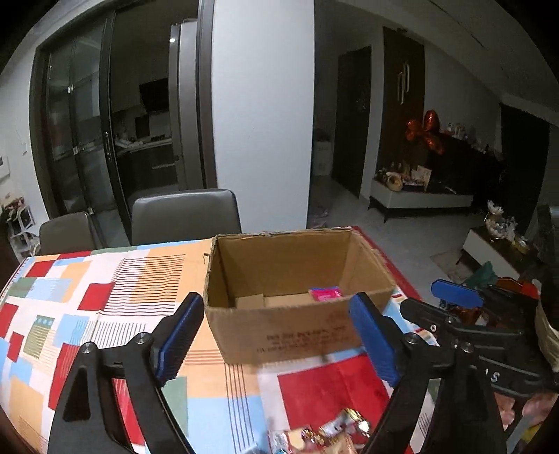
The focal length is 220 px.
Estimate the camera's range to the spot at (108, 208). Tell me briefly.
Roughly 1279 millimetres from the viewpoint.
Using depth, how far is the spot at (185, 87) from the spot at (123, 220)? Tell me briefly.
Around 1061 millimetres, point to point.
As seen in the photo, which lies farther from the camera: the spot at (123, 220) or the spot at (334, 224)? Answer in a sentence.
That would be the spot at (334, 224).
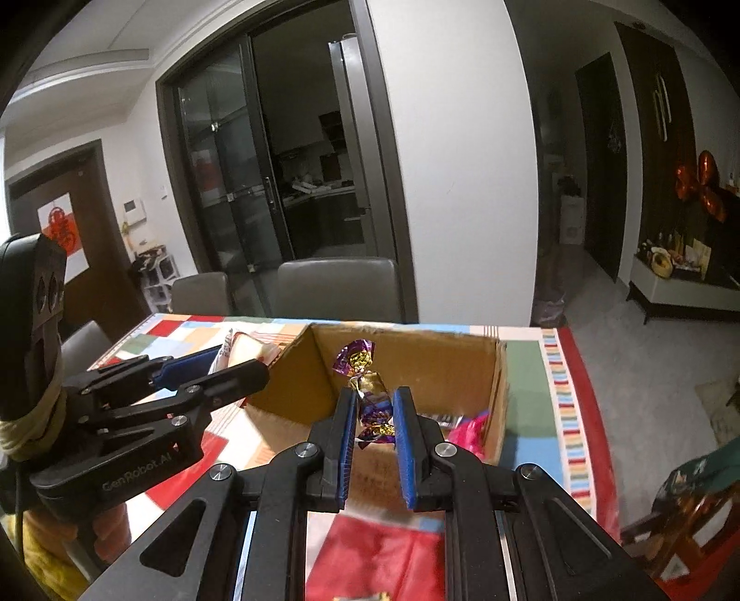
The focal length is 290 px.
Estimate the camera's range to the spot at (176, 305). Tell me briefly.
Roughly 909 millimetres from the viewpoint.
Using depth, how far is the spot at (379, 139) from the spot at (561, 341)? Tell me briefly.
Around 1069 millimetres, point to point.
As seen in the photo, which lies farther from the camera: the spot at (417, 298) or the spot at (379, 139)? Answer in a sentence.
That would be the spot at (417, 298).
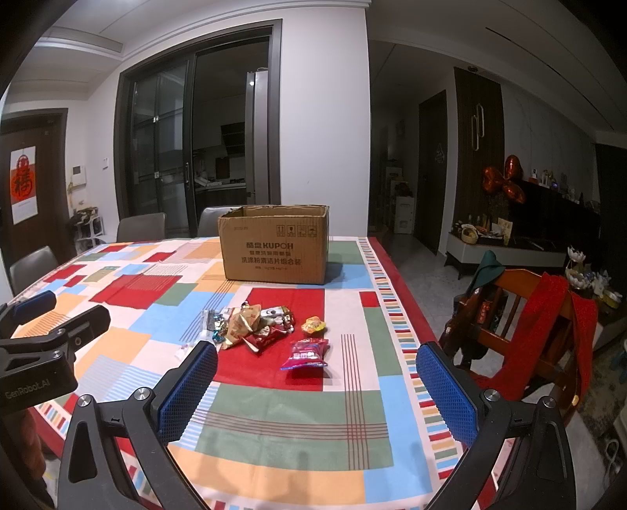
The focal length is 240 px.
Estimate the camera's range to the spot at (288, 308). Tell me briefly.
Roughly 427 millimetres from the viewpoint.
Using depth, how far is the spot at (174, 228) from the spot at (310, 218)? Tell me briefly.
Around 1827 millimetres, point to point.
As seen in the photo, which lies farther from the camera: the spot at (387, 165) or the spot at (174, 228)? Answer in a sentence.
That would be the spot at (387, 165).
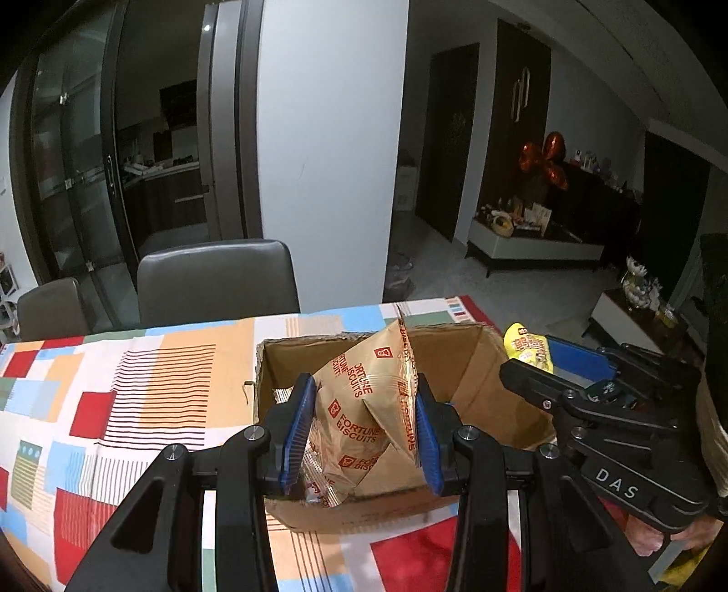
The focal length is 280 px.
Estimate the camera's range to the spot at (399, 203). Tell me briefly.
Roughly 3300 millimetres from the viewpoint.
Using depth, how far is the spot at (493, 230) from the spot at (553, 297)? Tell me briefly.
Around 809 millimetres, point to point.
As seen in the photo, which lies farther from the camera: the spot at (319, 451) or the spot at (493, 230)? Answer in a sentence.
That would be the spot at (493, 230).
